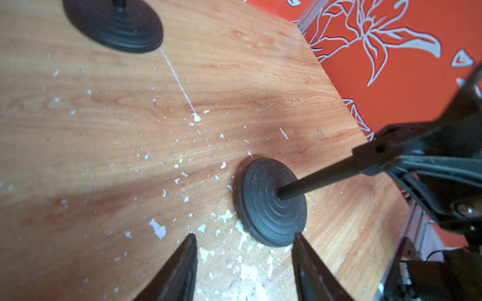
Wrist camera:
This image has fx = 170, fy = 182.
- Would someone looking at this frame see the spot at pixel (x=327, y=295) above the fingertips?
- no
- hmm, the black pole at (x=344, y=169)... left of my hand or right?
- right
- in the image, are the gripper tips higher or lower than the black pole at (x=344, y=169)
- lower
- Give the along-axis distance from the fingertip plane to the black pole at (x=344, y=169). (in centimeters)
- 6.8 centimeters
